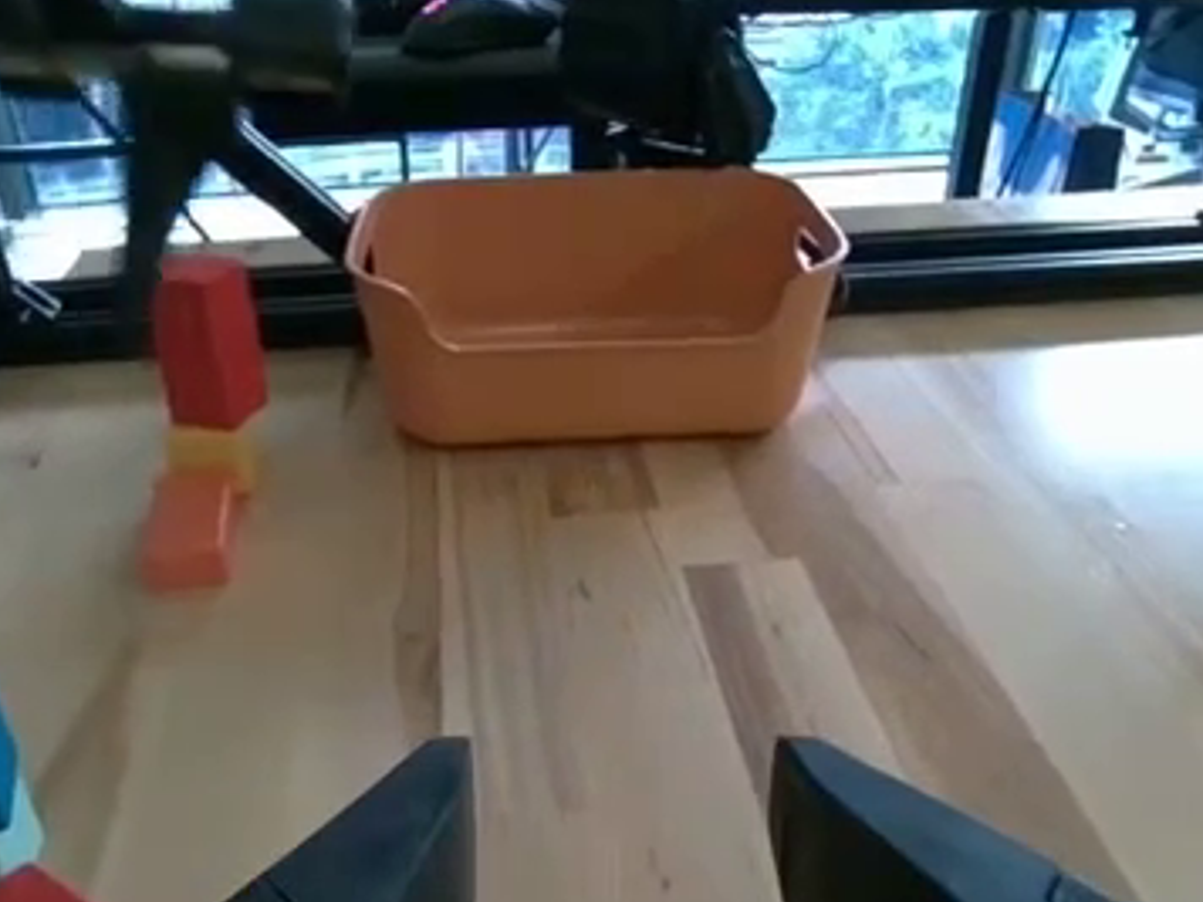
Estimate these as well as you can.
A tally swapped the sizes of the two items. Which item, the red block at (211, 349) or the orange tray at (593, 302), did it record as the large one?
the red block

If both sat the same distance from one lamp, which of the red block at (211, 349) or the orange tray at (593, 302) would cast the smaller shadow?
the red block

